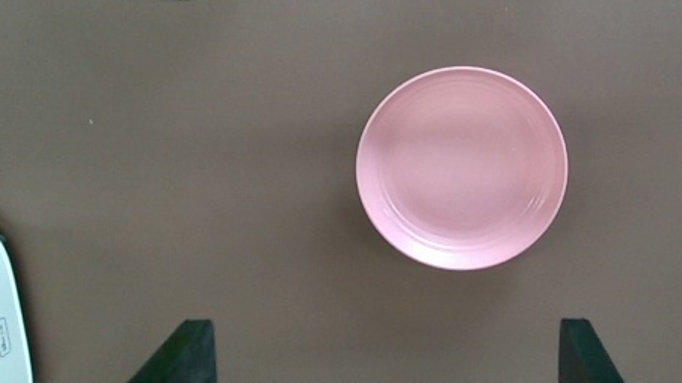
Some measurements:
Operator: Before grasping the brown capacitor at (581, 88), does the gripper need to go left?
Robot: Not found.
Operator: For this image, determine the depth of the pink plate. I need it in meters. Just the number.
Robot: 0.570
